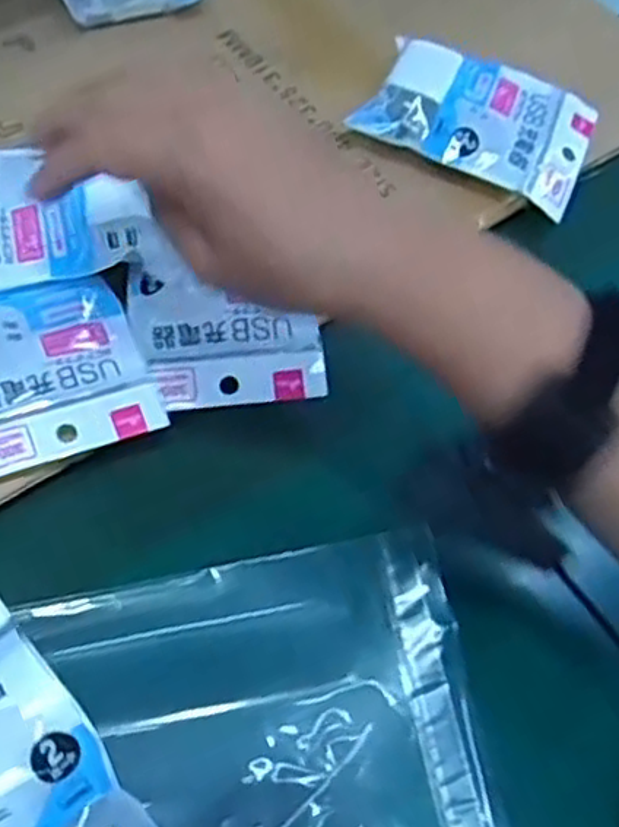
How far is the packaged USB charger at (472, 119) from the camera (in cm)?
55.4
